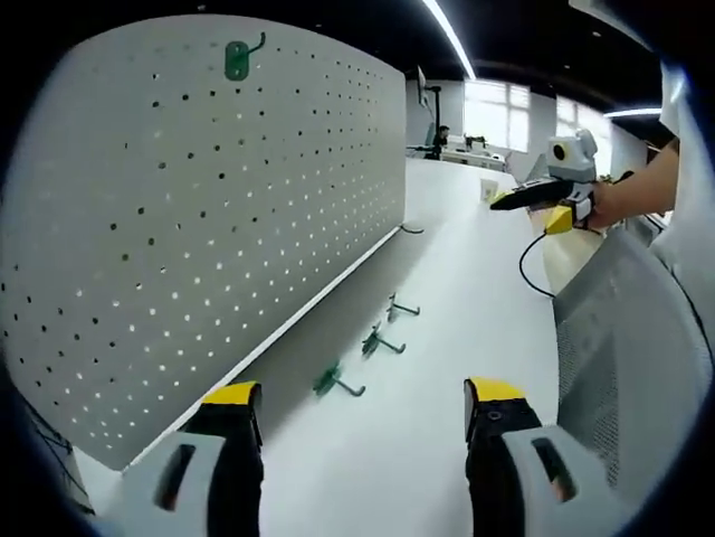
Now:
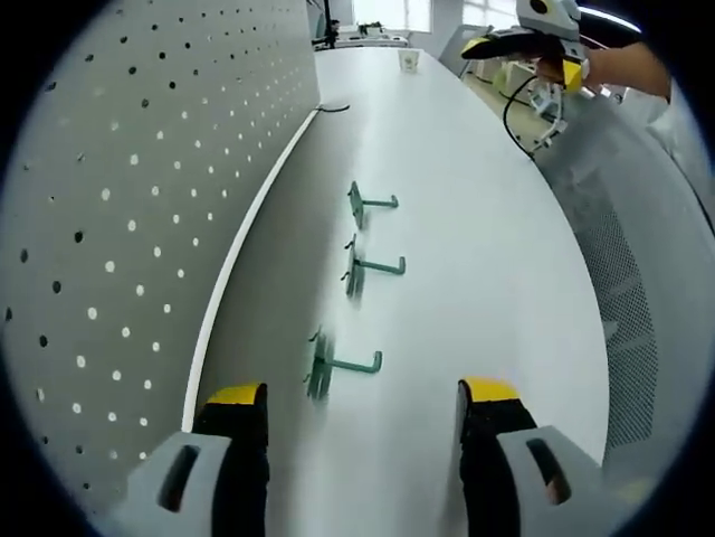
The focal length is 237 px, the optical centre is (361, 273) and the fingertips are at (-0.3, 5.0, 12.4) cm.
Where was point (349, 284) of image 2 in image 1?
[364, 347]
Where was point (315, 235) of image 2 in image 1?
[355, 315]
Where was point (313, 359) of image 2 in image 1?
[326, 371]
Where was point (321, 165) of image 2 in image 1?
[382, 273]
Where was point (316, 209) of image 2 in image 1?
[362, 302]
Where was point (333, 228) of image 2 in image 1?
[369, 314]
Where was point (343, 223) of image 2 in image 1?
[377, 313]
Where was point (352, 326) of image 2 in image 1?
[357, 369]
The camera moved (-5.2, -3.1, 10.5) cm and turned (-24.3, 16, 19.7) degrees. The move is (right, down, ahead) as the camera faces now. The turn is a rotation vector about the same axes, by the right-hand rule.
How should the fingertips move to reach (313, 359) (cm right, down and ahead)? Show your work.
Match in image 1: (326, 371)
Lens distortion: too large to triangulate
Estimated depth ≈ 13.4 cm
Right of the camera ≈ -2.9 cm
Down from the camera ≈ 5.1 cm
From the fingertips = (right, down, depth) − fingertips = (-2.9, 5.1, 13.4) − (-0.3, 5.0, 12.4) = (-2.6, 0.1, 1.0) cm
Between the fingers? maybe
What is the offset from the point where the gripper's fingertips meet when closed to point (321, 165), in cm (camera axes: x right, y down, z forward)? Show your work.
Match in image 1: (382, 273)
Lens distortion: too large to triangulate
Estimated depth ≈ 25.1 cm
Right of the camera ≈ -4.6 cm
Down from the camera ≈ -12.6 cm
From the fingertips = (right, down, depth) − fingertips = (-4.6, -12.6, 25.1) − (-0.3, 5.0, 12.4) = (-4.3, -17.6, 12.7) cm
Between the fingers? no
